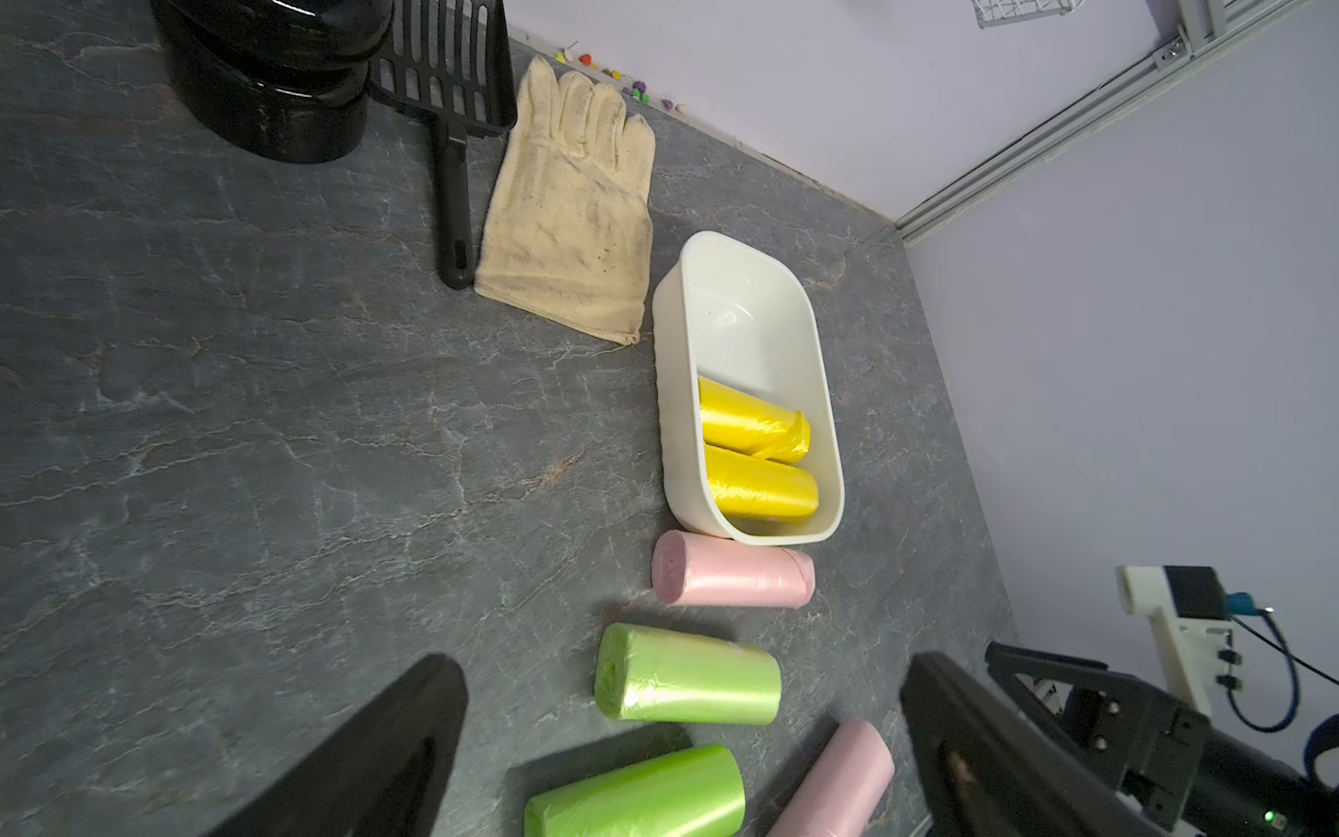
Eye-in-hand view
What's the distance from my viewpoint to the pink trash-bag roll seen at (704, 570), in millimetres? 326 mm
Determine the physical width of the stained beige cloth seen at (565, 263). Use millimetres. 133 mm
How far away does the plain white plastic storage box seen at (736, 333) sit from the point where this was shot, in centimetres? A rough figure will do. 48 cm
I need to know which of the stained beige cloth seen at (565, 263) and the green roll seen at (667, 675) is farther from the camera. The stained beige cloth
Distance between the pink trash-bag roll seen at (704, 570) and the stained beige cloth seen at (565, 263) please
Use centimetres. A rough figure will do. 24 cm
